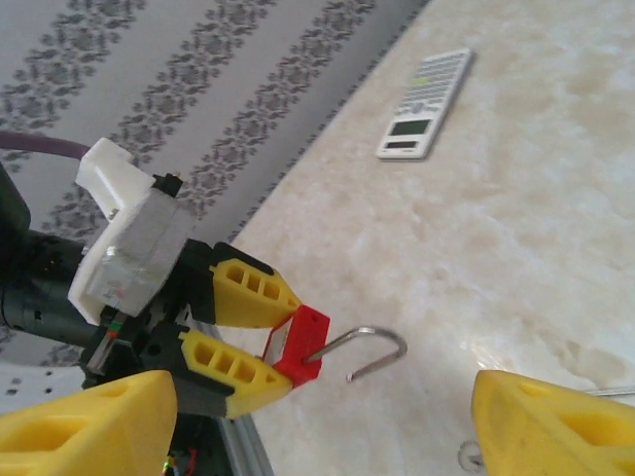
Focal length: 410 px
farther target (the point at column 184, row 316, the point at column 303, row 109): the point at column 303, row 109
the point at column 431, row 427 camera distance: 330 mm
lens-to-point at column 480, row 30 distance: 543 mm
